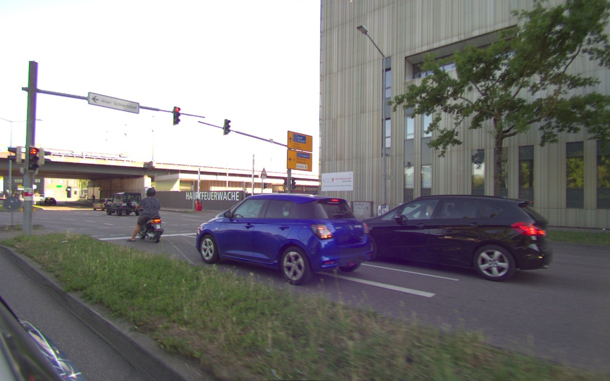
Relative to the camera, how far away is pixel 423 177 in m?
23.5

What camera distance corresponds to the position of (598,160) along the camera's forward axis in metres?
17.1

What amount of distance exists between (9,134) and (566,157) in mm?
50312

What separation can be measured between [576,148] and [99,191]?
237ft

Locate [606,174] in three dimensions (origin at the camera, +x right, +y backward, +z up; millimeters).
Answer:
(16463, -17073, 808)

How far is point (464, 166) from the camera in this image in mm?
21458

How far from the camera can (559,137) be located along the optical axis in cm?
1815

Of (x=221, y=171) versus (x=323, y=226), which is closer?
(x=323, y=226)

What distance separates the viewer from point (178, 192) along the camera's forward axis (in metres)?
46.8

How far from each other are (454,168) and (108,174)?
171 feet

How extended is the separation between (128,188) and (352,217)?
60.2 meters

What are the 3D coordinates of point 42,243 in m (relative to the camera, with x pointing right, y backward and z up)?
(-6.61, -8.11, -1.35)

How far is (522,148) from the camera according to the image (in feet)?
63.5

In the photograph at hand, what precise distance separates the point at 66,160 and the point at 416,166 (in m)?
47.5

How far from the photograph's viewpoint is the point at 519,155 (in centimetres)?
1944

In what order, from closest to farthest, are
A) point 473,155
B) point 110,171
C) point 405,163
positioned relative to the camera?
point 473,155, point 405,163, point 110,171

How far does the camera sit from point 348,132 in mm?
27666

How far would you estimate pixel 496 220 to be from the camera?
5.80 meters

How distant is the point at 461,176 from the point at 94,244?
2125 centimetres

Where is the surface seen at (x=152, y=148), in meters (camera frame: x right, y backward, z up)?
(-24.75, -52.94, 6.60)

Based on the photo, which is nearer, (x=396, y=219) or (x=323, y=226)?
(x=323, y=226)

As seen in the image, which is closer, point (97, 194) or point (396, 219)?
point (396, 219)

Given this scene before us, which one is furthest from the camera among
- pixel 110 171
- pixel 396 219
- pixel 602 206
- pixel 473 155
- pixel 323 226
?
pixel 110 171
